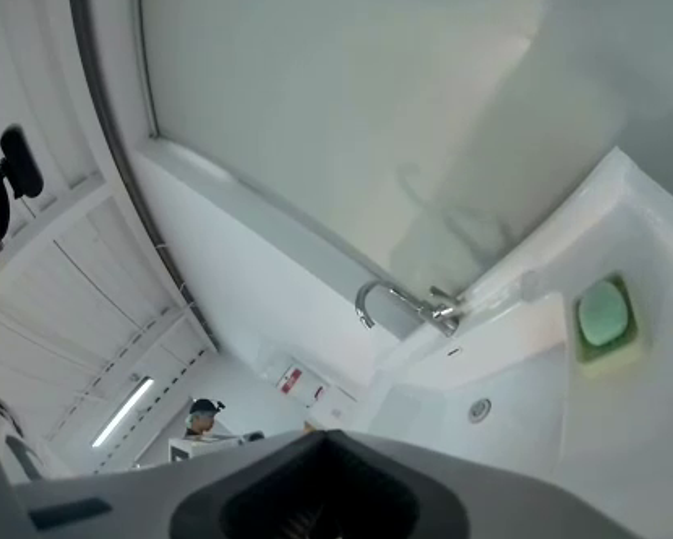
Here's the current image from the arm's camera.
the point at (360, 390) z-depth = 1.384 m
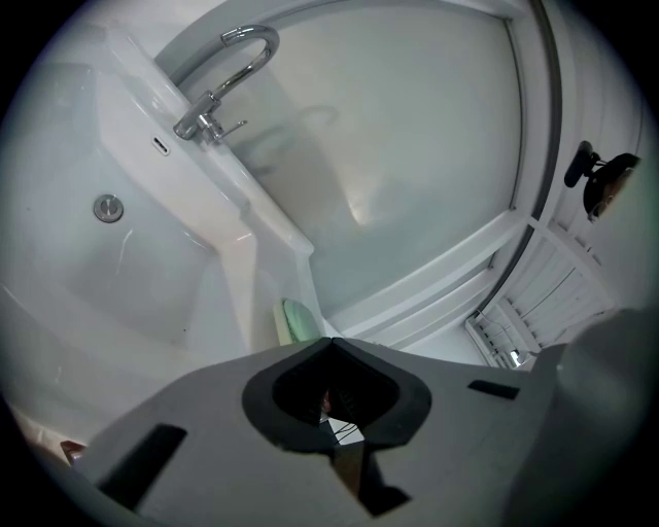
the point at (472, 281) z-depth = 1.654 m
